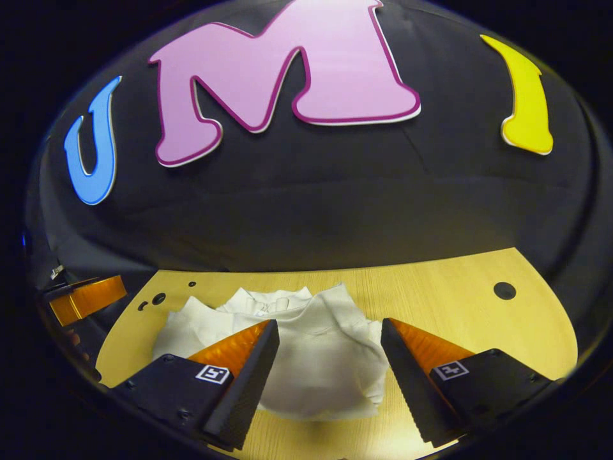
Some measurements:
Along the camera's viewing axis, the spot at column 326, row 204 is 33.4 centimetres out.
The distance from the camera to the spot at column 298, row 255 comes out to 42.7 centimetres.
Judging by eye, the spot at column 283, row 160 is 28.8 centimetres from the camera.
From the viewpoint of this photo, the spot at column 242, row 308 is 37.5 centimetres away.
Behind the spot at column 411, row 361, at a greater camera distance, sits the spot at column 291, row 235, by 31.6 centimetres.
